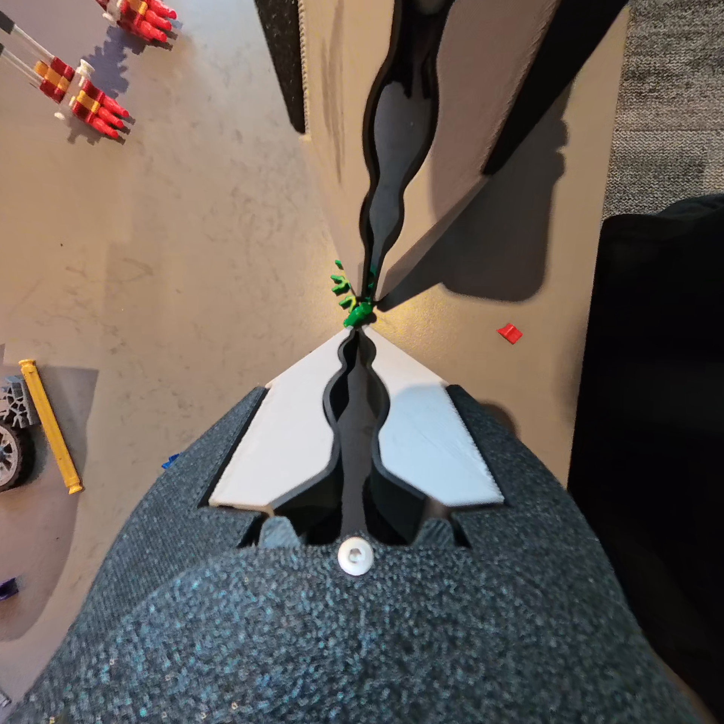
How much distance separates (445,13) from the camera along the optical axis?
0.07m

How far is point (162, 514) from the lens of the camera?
61 mm

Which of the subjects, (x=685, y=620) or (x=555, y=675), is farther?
(x=685, y=620)

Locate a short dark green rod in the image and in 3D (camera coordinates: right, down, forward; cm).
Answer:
(357, 313), at (-0.2, -2.4, 15.0)

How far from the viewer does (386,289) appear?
0.14 meters

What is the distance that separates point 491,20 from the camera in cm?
7.3

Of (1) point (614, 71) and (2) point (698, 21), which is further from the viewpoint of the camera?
(2) point (698, 21)

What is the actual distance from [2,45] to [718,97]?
1.29 metres

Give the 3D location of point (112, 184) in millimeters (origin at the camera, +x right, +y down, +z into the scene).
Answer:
(-148, -105, 179)

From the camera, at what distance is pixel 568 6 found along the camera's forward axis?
0.07m

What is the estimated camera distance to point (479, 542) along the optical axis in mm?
57

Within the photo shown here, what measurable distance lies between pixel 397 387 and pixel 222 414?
117 mm

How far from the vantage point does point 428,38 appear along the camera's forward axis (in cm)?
11.9

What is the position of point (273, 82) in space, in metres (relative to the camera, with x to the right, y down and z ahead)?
(-0.047, -0.150, 0.162)

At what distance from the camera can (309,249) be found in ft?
0.53

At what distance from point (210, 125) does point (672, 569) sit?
0.34 m

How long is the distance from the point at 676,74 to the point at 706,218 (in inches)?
39.84

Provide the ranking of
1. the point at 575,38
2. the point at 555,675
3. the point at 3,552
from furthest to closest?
1. the point at 3,552
2. the point at 575,38
3. the point at 555,675

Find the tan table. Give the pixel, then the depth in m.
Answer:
(196, 235), 0.171 m
